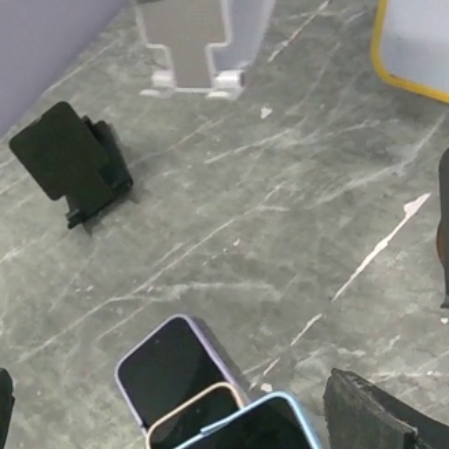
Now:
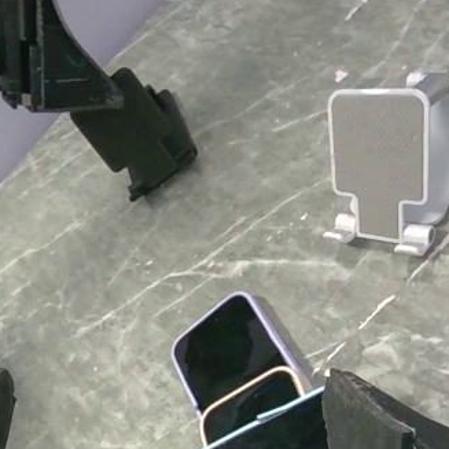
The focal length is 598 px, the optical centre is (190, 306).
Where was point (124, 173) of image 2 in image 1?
[62, 201]
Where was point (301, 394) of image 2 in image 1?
[241, 407]
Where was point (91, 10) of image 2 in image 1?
[24, 44]
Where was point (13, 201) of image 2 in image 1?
out of view
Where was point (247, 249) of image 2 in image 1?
[185, 273]
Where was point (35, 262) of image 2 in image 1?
out of view
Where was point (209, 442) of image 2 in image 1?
out of view
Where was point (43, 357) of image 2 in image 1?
out of view
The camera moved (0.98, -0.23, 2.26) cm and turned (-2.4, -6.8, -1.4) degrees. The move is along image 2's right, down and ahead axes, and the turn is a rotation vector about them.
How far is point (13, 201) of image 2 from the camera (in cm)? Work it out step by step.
Same point in image 1: out of view, so can't triangulate
Depth by eye ≈ 70.7 cm
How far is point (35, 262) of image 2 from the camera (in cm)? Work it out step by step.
Same point in image 1: out of view, so can't triangulate
Depth by eye ≈ 62.1 cm
